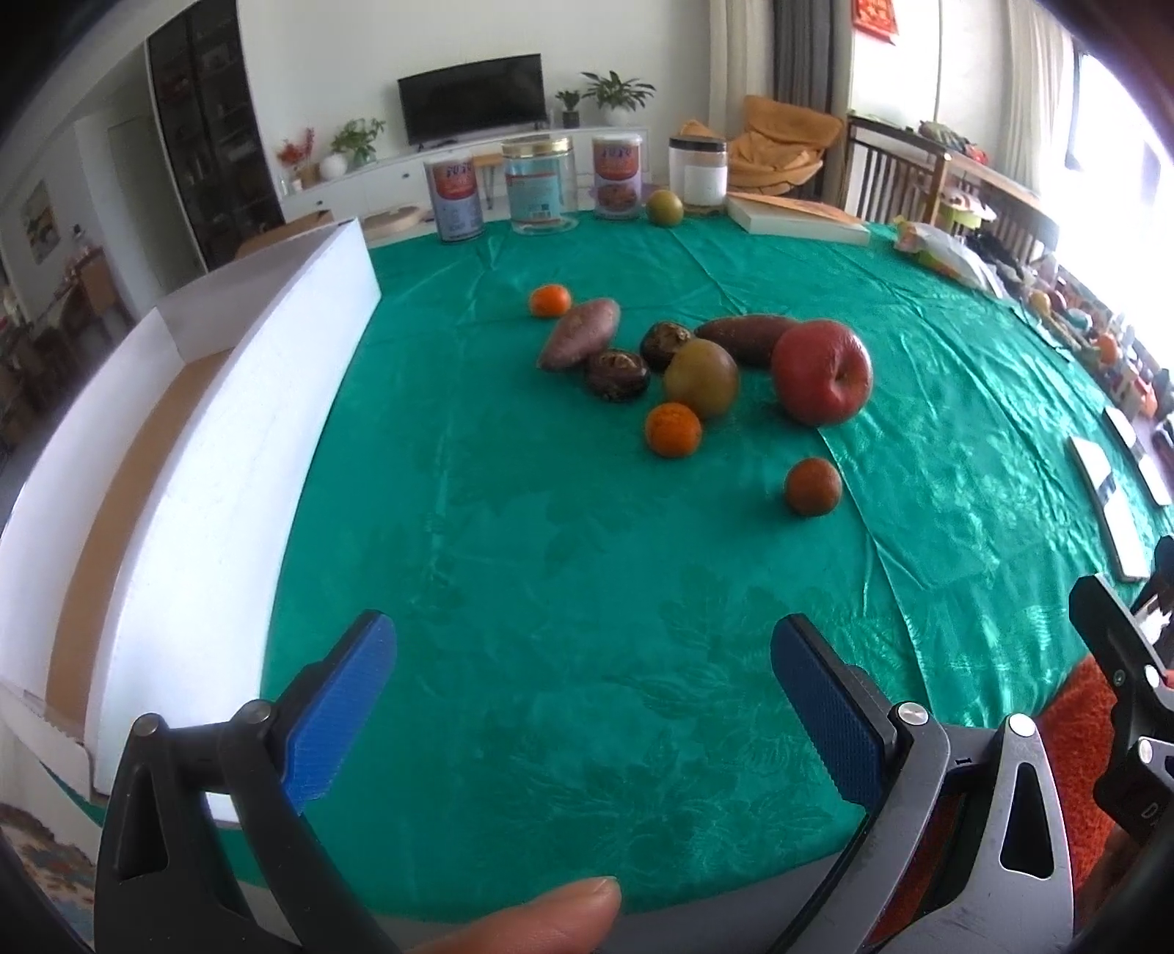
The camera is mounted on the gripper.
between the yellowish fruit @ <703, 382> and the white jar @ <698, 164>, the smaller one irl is the yellowish fruit.
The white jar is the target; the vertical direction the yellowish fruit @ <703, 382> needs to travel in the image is up.
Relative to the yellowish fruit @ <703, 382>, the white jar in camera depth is farther.
